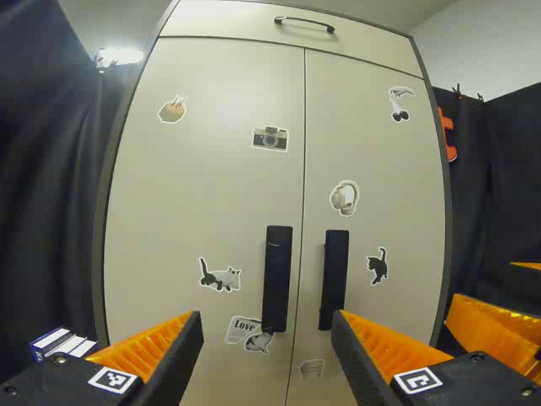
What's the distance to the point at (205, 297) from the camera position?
approximately 0.304 meters
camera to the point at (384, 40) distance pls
approximately 0.410 meters
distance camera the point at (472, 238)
approximately 0.844 meters
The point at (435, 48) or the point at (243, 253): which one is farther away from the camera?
the point at (435, 48)
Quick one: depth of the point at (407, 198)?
approximately 0.354 meters
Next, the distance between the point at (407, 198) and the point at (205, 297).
approximately 0.314 meters
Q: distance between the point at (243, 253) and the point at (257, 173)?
approximately 0.114 meters
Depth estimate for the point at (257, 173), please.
approximately 0.334 meters
